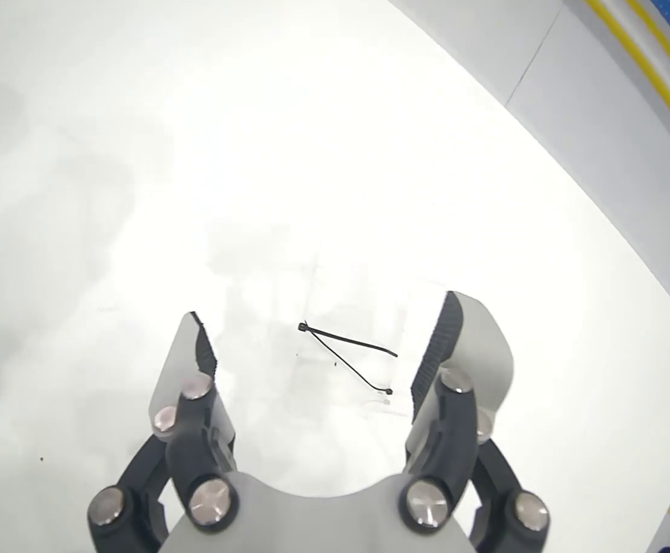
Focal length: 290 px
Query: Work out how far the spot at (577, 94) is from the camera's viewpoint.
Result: Looks like 108.8 centimeters.
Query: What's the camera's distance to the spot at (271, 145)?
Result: That's 22.4 centimeters.
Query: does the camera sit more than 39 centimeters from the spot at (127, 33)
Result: no
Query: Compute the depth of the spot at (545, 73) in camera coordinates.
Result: It's 104.7 centimeters away.
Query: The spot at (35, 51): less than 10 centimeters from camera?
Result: no
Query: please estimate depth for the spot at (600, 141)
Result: The spot at (600, 141) sits about 111.5 centimeters away.
